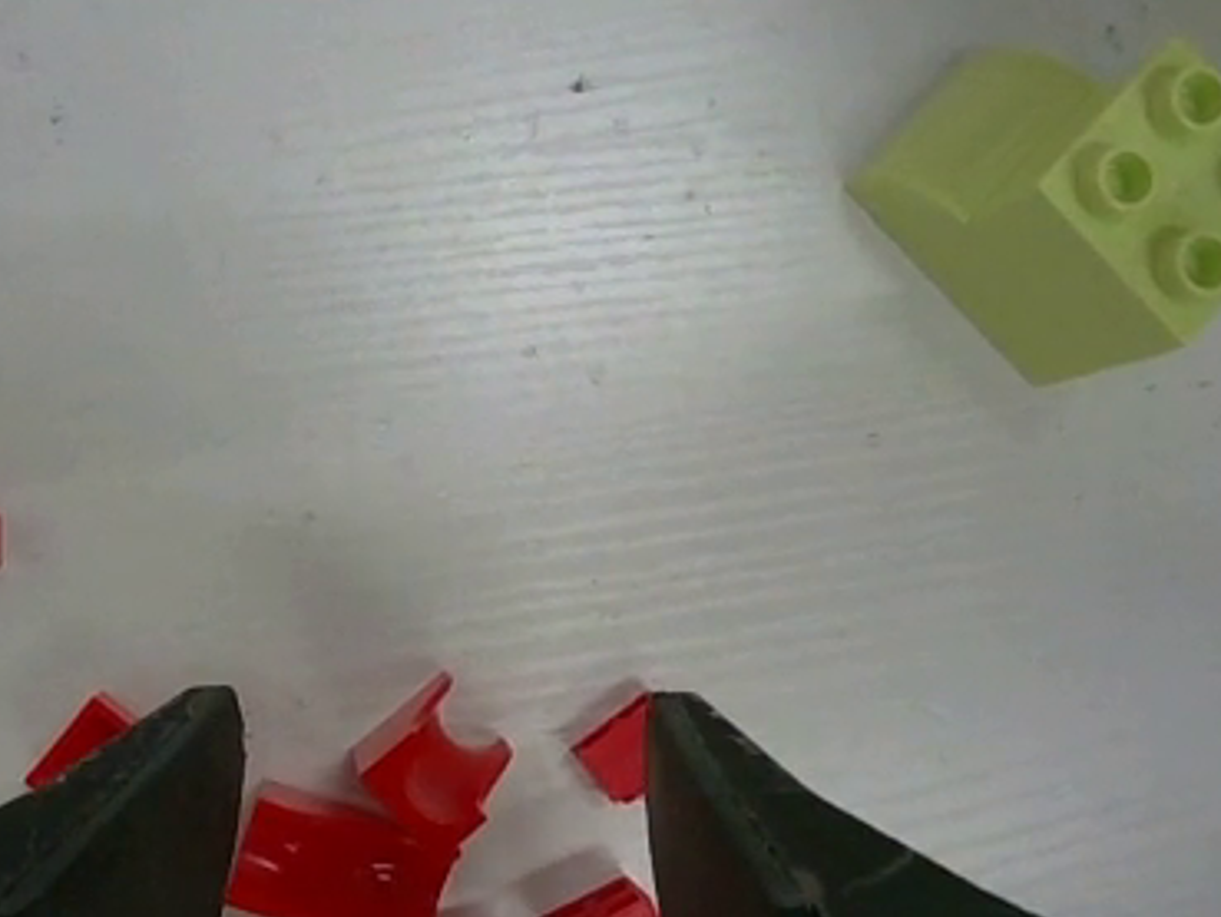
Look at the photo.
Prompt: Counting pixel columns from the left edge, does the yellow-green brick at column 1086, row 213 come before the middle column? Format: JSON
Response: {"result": "no"}

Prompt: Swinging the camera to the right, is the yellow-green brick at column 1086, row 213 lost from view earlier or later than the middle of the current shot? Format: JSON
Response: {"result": "later"}

